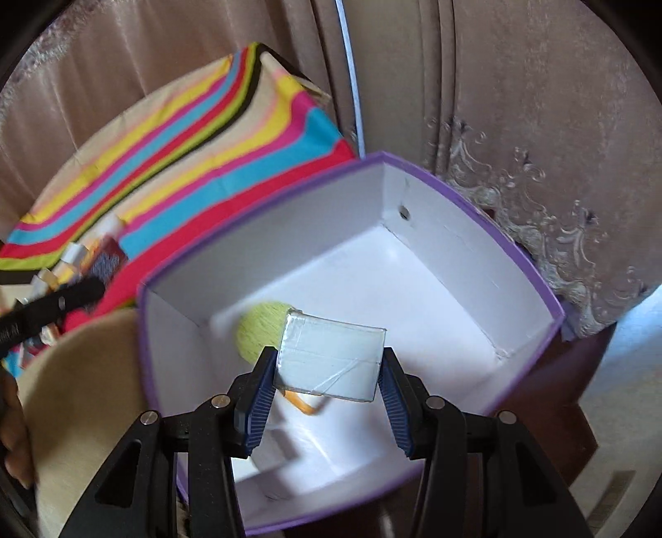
Looking at this photo, what's the depth of the spot at (291,488)?
Answer:
about 7.3 in
Looking at this photo, what's the depth of the spot at (262,292)?
Answer:
about 11.9 in
Looking at this photo, what's the depth of the spot at (166,352)?
Answer:
about 7.7 in
Looking at this photo, what's the depth of the spot at (394,308)?
Answer:
about 10.6 in
Looking at this photo, what's the depth of the spot at (306,300)?
Answer:
about 11.4 in
Looking at this photo, what's the depth of the spot at (399,346)?
Answer:
about 9.7 in
please estimate depth for the spot at (306,169)
Answer:
about 10.2 in
If you measured straight from the spot at (306,169) to the spot at (262,292) with a ruler, what would you get?
Answer:
about 6.0 in
